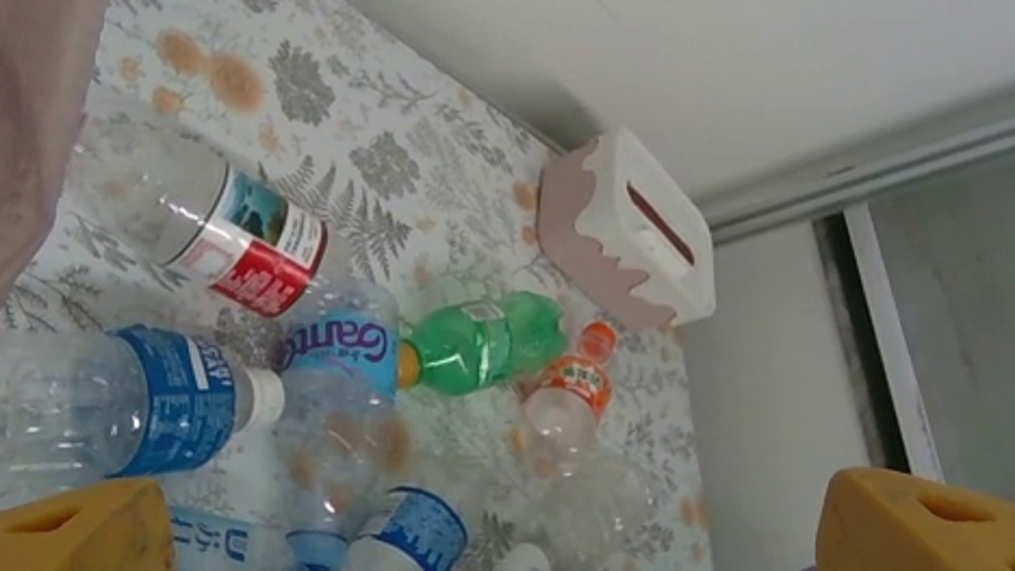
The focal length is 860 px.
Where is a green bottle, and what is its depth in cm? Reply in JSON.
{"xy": [469, 348], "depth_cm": 56.9}
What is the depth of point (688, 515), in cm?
84.6
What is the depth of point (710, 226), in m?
1.049
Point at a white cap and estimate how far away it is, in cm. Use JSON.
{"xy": [525, 565], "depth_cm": 56.0}
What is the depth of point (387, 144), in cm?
65.1
